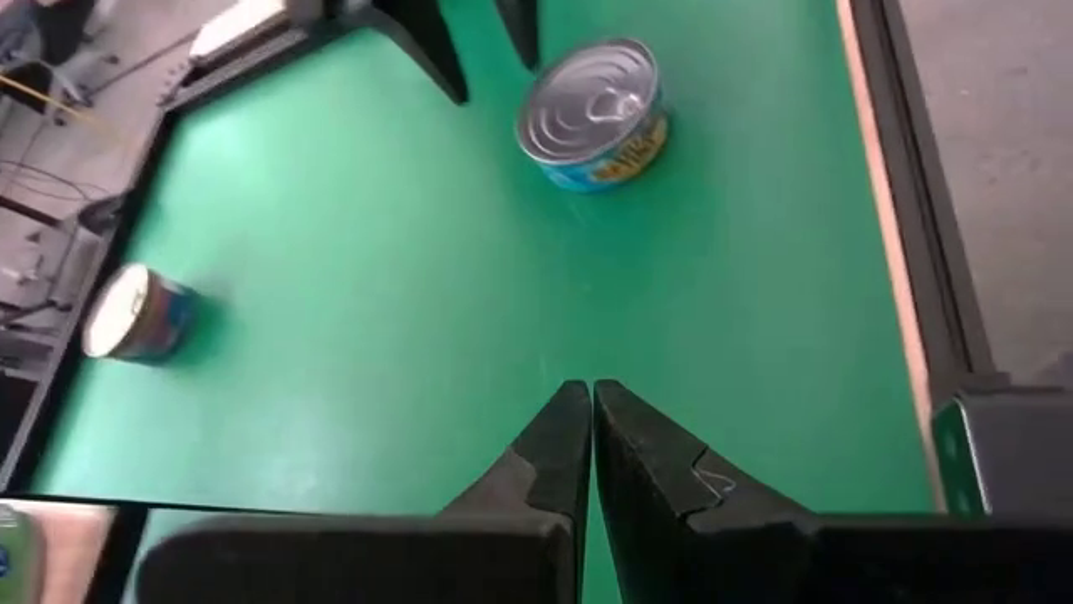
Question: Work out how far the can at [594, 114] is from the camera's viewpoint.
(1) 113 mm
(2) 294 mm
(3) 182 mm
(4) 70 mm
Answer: (2)

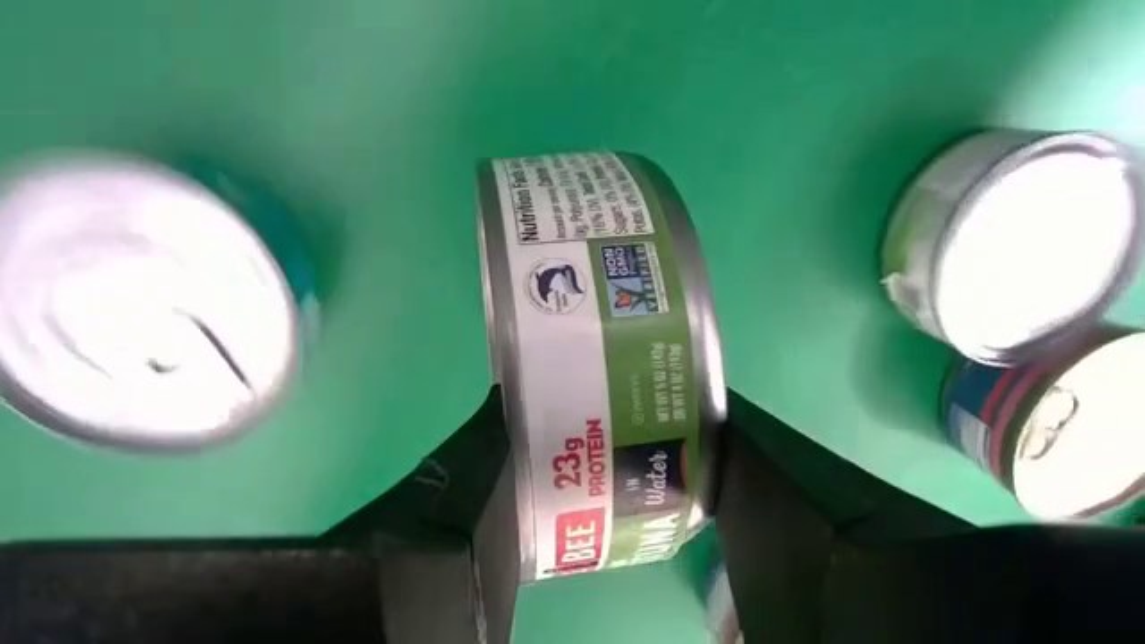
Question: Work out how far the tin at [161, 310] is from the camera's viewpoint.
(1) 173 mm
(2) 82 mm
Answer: (1)

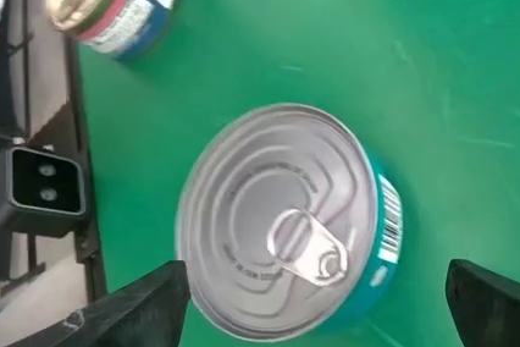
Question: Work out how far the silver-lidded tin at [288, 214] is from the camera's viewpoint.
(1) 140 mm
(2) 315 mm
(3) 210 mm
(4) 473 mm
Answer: (1)

